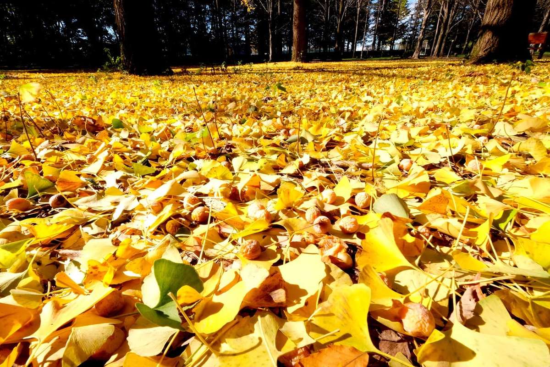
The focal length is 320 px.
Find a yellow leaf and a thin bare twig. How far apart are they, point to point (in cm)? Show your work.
Yellow leaf: at (67, 311), depth ≈ 22.9 cm
Thin bare twig: at (25, 126), depth ≈ 47.7 cm
Gap in the image plane ≈ 28.8 cm
Depth gap = 47.7 - 22.9 = 24.8 cm
Distance = sqrt(gap in the image plane^2 + depth gap^2) = sqrt(28.8^2 + 24.8^2) = 38.0 cm
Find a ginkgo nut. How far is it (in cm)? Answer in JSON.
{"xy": [109, 345], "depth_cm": 22.2}
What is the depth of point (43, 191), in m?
0.388
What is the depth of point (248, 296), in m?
0.231
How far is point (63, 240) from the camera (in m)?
0.318
